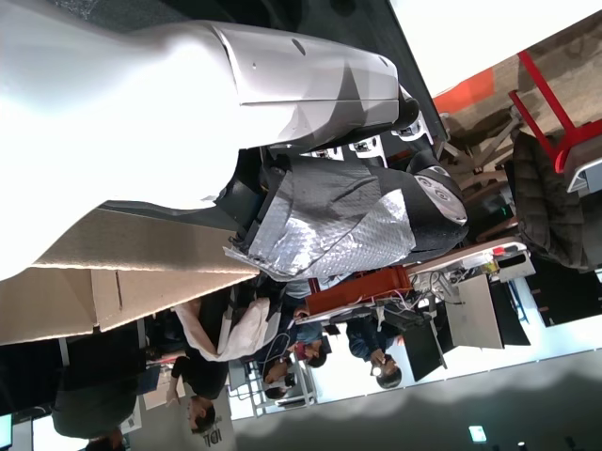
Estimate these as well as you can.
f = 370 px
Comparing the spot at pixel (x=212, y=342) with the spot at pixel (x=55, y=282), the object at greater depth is the spot at pixel (x=212, y=342).
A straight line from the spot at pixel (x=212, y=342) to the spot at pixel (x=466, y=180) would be 1.35m long.
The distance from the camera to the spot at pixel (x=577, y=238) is 1.37m.
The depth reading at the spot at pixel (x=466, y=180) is 1.76m.
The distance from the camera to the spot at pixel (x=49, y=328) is 0.26m.
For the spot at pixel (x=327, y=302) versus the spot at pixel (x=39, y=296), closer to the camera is the spot at pixel (x=39, y=296).
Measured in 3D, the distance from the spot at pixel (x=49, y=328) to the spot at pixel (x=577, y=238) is 1.62m.
